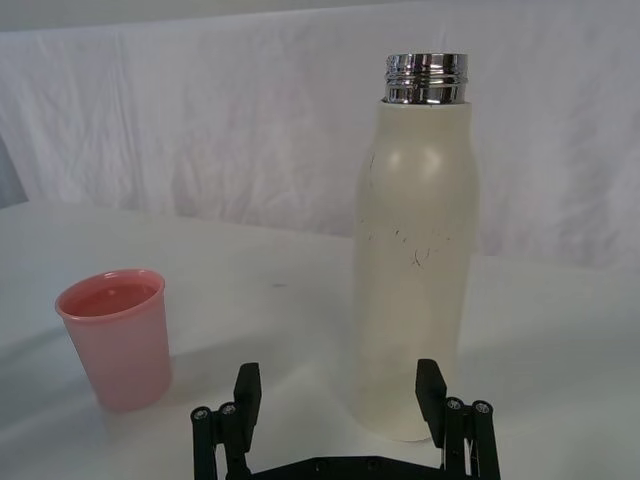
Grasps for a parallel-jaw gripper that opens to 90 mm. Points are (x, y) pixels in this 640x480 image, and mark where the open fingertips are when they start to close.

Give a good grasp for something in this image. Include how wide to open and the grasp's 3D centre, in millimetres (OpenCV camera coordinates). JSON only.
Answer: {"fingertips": [[48, 348], [185, 308]], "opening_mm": 89, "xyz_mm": [-142, 57, 277]}

